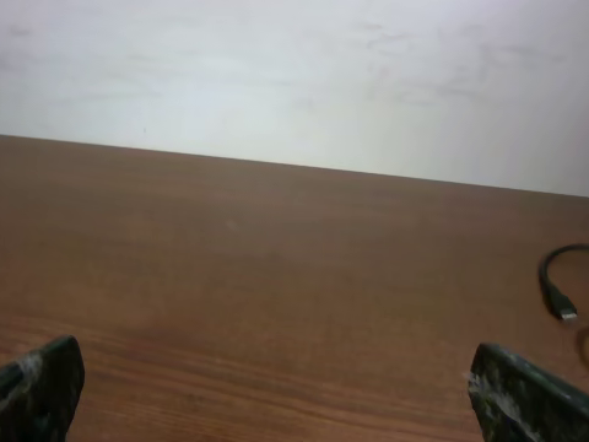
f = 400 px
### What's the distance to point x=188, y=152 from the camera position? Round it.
~65 centimeters.

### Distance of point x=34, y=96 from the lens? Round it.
~64 centimeters.

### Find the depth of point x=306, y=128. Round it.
~60 centimeters.

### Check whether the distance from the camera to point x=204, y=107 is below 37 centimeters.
No.

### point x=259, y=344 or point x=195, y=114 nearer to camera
Point x=259, y=344.

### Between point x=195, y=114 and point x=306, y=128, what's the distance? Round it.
~17 centimeters.

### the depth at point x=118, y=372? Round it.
~28 centimeters.

